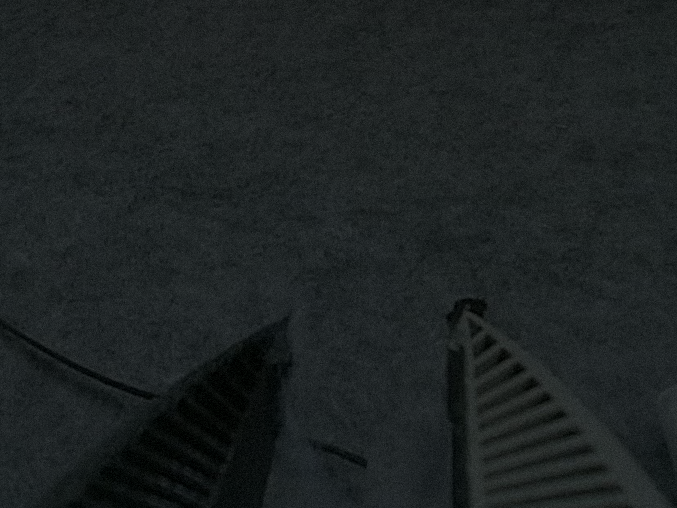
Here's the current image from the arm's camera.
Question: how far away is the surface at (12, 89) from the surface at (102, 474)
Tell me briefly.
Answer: approx 18.8 centimeters

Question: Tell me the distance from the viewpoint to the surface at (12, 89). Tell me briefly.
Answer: That's 24.2 centimeters.

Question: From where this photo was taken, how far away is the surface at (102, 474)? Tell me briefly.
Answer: Roughly 9.3 centimeters.

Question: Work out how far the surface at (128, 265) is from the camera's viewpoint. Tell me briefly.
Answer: Somewhere near 19.9 centimeters.

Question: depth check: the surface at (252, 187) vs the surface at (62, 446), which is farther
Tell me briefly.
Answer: The surface at (252, 187) is the farther one.

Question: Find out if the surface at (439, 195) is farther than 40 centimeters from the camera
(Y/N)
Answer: N

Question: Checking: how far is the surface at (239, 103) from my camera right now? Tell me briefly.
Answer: Approximately 22.3 centimeters.

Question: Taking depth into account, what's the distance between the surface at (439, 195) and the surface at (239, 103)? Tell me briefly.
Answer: About 7.0 centimeters, straight-line.

